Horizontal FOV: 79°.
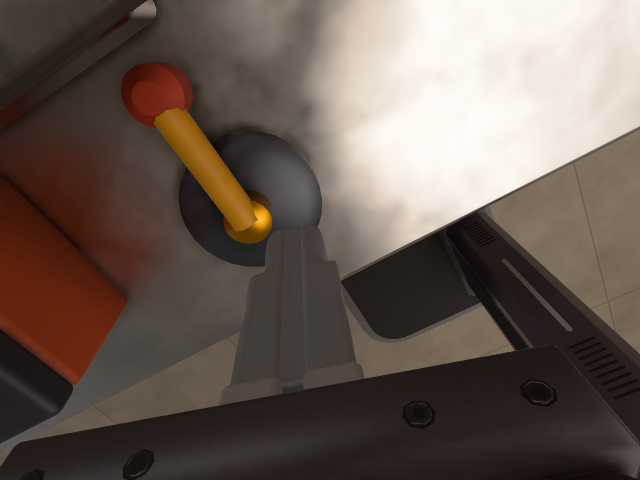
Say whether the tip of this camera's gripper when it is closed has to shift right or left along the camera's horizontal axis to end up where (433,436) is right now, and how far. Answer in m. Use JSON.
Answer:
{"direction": "right", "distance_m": 0.023}

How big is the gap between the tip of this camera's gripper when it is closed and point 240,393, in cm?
7.9

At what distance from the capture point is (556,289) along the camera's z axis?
64.5 cm

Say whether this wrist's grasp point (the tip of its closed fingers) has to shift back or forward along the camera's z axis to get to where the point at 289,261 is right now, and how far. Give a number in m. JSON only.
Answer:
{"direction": "back", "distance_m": 0.028}

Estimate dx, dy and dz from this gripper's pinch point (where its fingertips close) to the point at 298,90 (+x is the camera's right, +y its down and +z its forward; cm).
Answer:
(-0.5, -9.5, 7.4)

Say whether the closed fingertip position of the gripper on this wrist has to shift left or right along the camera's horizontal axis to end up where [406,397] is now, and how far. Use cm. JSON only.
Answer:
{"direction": "right", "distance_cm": 2.1}

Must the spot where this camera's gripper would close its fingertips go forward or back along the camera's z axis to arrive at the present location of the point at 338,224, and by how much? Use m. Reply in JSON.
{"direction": "forward", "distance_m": 0.116}

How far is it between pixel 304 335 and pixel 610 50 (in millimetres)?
259

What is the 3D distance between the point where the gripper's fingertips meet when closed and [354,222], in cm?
12.2

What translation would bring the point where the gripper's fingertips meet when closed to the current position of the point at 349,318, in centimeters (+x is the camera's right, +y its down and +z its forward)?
(11.5, 27.7, 125.2)

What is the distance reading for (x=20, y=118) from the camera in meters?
0.224

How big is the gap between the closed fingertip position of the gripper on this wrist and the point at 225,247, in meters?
0.112

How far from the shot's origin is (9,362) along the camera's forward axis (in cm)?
18.8

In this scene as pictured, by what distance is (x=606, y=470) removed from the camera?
4.9 cm

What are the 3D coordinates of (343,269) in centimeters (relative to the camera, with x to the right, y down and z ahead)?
(1.7, 2.2, 28.6)

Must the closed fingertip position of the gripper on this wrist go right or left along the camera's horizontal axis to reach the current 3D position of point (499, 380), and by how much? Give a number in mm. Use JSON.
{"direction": "right", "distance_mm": 35}

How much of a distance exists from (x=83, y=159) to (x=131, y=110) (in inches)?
2.90

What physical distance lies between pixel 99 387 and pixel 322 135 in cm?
27.9

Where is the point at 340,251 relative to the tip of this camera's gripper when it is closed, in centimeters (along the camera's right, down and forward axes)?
(2.2, 0.1, 12.6)

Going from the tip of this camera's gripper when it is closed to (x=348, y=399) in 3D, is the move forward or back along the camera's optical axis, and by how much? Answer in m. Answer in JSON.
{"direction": "back", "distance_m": 0.091}
